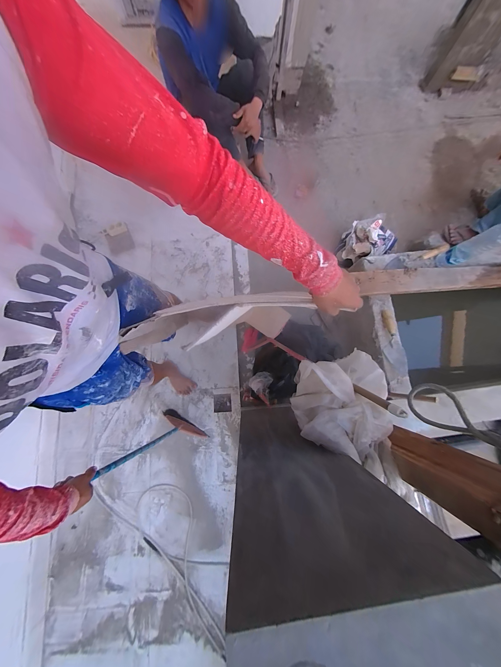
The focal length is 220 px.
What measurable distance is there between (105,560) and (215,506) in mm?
584

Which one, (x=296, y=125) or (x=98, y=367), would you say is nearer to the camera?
(x=98, y=367)

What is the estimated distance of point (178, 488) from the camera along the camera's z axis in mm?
1155

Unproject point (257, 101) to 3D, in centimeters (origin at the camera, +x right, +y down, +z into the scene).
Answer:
(3.3, -118.8, 112.5)

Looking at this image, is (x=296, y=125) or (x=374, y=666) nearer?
(x=374, y=666)

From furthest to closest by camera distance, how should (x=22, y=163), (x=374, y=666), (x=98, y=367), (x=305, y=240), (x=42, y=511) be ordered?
1. (x=98, y=367)
2. (x=42, y=511)
3. (x=305, y=240)
4. (x=374, y=666)
5. (x=22, y=163)

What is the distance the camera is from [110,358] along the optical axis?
0.54 metres

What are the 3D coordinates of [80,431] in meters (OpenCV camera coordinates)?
(-0.930, 0.536, 1.206)

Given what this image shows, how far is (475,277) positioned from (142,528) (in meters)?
2.05

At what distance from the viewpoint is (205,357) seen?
4.176ft

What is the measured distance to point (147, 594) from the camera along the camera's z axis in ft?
3.51

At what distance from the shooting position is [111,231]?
1.34 metres

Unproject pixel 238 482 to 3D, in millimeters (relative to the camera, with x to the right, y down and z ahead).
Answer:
(-23, 293, 432)

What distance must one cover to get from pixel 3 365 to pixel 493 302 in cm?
224.7

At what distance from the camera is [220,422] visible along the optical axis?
1223 millimetres

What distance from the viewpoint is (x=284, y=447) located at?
0.59 metres

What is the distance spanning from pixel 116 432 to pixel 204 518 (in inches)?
25.80

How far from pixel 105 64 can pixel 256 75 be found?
153.1 cm

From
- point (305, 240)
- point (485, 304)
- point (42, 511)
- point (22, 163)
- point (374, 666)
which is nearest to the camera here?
point (22, 163)

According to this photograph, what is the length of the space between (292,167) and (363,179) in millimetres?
513

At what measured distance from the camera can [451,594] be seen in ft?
0.63

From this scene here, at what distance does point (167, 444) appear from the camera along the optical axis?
1.20m

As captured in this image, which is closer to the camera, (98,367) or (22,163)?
(22,163)
